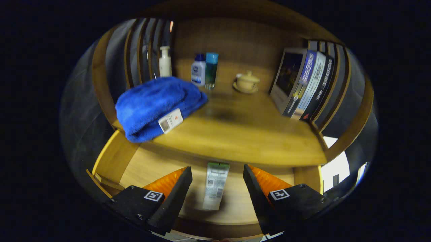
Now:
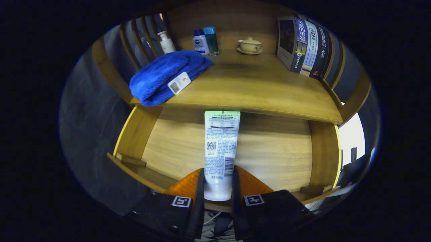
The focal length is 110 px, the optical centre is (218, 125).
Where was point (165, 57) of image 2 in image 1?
[161, 82]
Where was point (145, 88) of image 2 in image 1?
[133, 121]
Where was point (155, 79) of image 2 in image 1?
[145, 113]
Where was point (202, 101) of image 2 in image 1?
[192, 147]
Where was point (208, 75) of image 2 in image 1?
[201, 116]
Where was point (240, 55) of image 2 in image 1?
[235, 92]
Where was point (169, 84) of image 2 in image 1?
[159, 121]
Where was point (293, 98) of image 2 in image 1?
[283, 148]
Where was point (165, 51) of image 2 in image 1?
[161, 73]
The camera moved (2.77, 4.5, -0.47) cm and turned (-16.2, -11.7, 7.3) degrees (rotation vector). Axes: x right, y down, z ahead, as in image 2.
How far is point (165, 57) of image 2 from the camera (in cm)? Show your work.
In image 1: (161, 82)
Lens distortion: too large to triangulate
Depth by eye ≈ 21.1 cm
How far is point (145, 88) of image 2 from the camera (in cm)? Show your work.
In image 1: (133, 121)
Lens distortion: too large to triangulate
Depth by eye ≈ 16.2 cm
